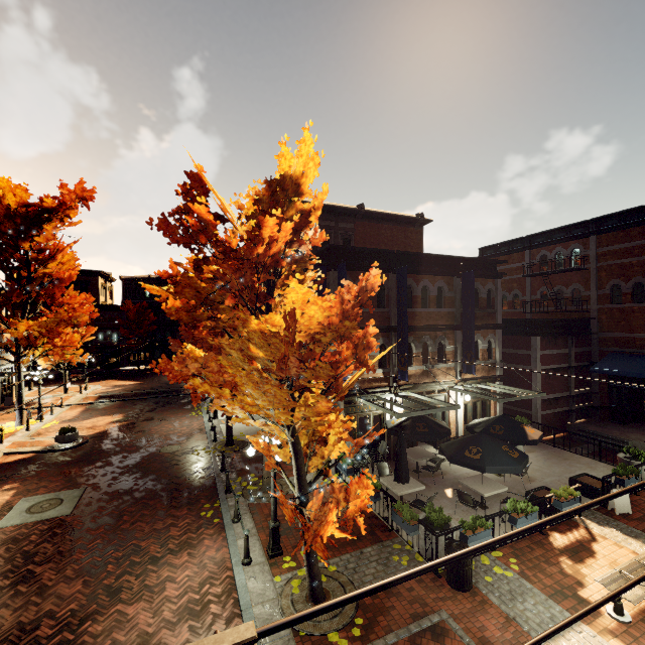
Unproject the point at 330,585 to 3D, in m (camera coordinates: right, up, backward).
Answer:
(0.19, -6.49, -7.97)

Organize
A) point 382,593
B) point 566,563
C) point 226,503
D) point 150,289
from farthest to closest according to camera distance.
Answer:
point 150,289 → point 226,503 → point 566,563 → point 382,593

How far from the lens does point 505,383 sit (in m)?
19.4

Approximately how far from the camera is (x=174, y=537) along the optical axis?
10.1 meters

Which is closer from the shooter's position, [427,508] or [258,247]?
[258,247]

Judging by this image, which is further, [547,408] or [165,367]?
[547,408]

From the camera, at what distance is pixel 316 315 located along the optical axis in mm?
5836

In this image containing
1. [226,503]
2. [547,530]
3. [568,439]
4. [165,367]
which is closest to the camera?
[165,367]

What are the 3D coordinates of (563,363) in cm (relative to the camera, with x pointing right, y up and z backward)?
(1394, -236, -1862)

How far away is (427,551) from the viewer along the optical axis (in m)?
8.66

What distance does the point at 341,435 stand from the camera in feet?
25.0

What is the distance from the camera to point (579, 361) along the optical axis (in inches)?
758

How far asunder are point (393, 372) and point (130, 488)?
12139mm

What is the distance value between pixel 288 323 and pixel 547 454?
16.5 meters

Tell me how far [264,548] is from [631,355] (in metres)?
20.9

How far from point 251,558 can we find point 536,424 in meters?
16.2

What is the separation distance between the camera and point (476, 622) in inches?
275

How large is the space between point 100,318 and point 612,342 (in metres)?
59.2

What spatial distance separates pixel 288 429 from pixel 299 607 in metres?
4.12

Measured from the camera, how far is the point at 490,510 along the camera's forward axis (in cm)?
1104

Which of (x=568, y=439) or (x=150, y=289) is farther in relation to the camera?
(x=150, y=289)

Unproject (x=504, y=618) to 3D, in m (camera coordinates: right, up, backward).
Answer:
(3.99, -6.48, -7.07)

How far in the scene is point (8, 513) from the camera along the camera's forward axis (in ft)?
37.6
